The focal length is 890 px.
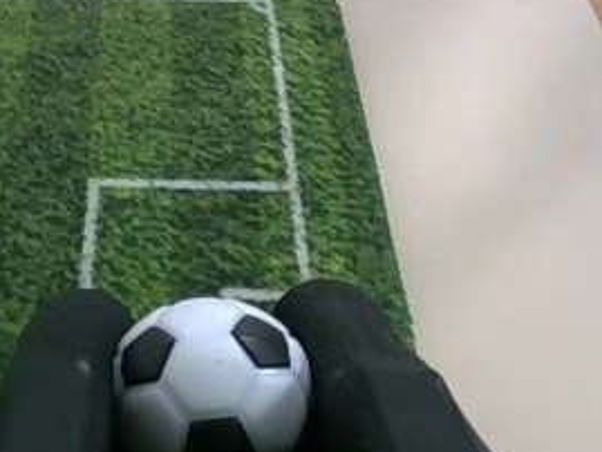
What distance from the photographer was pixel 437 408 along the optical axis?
71 mm

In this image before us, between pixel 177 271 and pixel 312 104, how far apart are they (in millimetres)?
43

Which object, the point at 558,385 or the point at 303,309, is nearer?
the point at 303,309

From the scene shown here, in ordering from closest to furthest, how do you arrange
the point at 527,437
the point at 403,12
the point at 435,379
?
1. the point at 435,379
2. the point at 527,437
3. the point at 403,12

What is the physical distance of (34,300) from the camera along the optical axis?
110 mm

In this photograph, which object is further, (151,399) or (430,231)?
(430,231)

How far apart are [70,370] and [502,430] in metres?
0.061

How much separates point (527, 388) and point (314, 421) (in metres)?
0.047

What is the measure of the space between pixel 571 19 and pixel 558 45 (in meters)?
0.011

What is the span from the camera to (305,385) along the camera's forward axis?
0.264 feet

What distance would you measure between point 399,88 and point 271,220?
0.137 feet

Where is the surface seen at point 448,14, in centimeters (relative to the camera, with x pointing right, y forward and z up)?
(2.7, 17.7, 3.9)

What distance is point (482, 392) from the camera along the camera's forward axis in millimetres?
116

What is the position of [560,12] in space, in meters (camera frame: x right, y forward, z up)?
(0.048, 0.183, 0.040)

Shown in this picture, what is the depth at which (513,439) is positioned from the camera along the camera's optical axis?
0.112 meters

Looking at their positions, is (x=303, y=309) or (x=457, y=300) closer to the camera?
(x=303, y=309)

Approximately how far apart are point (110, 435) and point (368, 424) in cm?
2.1

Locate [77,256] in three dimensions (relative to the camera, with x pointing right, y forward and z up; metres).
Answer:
(-0.030, 0.117, -0.004)

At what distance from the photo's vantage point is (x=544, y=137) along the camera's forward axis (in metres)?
0.154

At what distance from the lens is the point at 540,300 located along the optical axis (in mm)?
128

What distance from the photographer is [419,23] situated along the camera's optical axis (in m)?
0.173

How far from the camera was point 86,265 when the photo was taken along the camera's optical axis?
0.116 metres

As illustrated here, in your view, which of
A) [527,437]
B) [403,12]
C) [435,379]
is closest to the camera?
[435,379]
